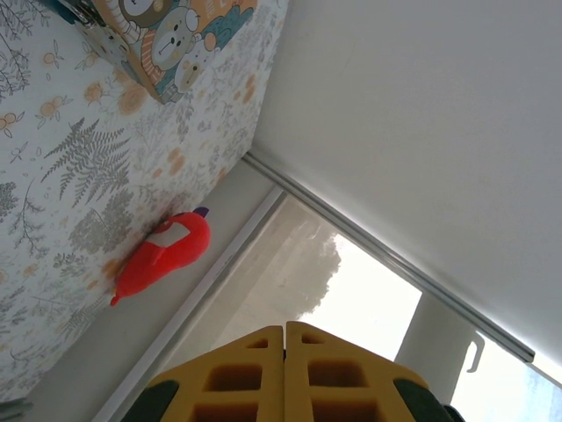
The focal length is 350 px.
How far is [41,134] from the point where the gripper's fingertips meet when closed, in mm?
290

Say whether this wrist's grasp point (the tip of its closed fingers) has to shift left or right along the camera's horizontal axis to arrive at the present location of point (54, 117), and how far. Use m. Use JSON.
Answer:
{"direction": "left", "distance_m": 0.186}

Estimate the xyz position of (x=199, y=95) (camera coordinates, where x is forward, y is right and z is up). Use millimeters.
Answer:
(484, -109, 163)

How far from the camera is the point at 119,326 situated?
77.3 centimetres

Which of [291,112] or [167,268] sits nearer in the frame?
[167,268]

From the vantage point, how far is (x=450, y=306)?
0.95 m

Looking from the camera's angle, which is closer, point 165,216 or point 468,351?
point 165,216

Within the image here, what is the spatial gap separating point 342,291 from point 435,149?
46.9cm

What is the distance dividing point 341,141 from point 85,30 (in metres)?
0.58

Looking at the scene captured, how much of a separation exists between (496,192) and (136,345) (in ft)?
2.64

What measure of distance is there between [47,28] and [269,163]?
73.6 centimetres

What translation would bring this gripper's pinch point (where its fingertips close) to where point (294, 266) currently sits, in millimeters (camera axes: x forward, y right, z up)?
(857, 46, -117)

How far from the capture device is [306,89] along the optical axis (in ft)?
2.32

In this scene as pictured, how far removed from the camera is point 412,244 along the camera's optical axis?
88.6 centimetres

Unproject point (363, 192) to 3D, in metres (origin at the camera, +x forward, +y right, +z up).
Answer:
(0.844, 0.210, 0.045)

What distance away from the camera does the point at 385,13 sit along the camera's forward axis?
20.21 inches

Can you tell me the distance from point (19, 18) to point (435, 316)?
104.5 cm

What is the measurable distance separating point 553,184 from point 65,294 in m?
0.78

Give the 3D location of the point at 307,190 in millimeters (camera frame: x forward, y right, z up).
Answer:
(959, 84, 58)

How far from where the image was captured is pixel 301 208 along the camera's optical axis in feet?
3.33

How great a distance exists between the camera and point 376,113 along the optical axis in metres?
0.65

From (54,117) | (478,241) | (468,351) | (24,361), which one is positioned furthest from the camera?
(468,351)

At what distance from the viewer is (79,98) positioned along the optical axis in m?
0.29

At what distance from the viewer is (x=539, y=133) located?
1.674ft

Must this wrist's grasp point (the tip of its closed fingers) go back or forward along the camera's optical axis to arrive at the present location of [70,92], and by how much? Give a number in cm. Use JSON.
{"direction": "forward", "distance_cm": 18.7}

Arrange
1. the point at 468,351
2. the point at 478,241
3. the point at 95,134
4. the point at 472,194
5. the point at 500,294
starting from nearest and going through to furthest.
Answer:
the point at 95,134 < the point at 472,194 < the point at 478,241 < the point at 500,294 < the point at 468,351

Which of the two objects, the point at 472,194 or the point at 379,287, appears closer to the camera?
the point at 472,194
